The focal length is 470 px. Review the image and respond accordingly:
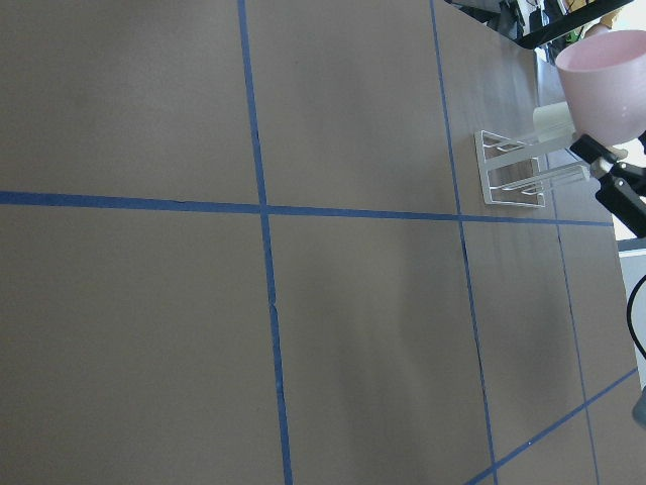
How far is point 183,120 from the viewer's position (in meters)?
0.46

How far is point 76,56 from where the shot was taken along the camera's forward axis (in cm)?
40.0

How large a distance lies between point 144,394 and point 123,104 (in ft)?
0.84

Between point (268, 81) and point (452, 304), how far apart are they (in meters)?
0.42

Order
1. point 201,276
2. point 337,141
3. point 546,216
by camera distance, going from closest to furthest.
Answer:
point 201,276, point 337,141, point 546,216

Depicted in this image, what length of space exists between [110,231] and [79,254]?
32mm

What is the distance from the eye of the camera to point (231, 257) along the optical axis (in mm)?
473

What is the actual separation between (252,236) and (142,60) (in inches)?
7.80

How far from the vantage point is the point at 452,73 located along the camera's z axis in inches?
32.65

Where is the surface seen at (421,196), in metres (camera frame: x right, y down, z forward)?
(0.148, -0.074, 0.711)

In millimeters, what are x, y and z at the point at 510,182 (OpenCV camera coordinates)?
(365, -123, 917)

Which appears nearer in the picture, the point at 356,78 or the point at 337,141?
the point at 337,141

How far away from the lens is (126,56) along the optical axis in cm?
43.0

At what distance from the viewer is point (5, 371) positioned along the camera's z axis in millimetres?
334

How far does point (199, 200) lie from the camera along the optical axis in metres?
0.46

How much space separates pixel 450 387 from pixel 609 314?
2.406ft

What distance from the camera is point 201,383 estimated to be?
1.415 ft

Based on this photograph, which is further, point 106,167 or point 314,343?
point 314,343

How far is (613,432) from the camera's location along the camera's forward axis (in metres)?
1.09

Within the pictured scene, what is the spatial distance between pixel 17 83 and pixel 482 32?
0.85 m

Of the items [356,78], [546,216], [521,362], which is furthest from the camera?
[546,216]

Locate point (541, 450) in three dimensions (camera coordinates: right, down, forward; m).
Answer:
(0.393, 0.369, 0.844)

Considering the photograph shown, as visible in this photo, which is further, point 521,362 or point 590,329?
point 590,329
